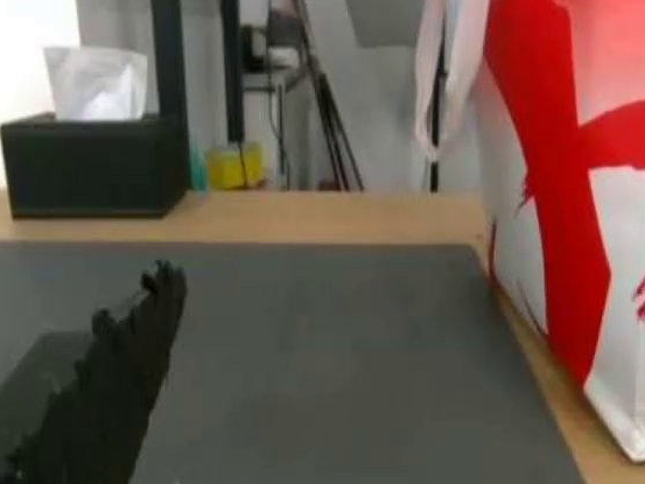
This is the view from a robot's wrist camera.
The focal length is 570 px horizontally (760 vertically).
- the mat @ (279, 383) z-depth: 41.2 cm.
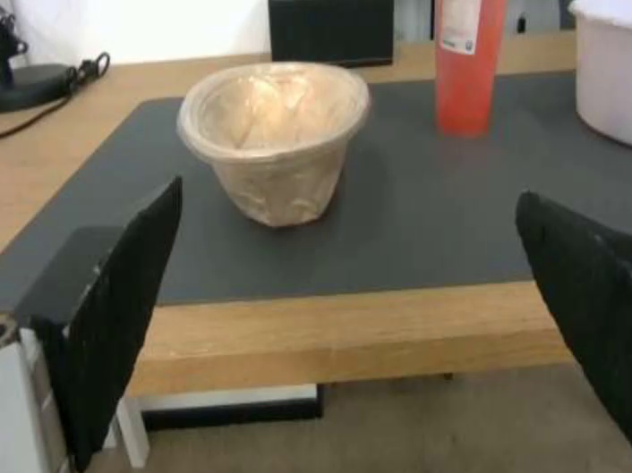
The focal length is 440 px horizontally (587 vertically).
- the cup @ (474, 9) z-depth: 40.1 cm.
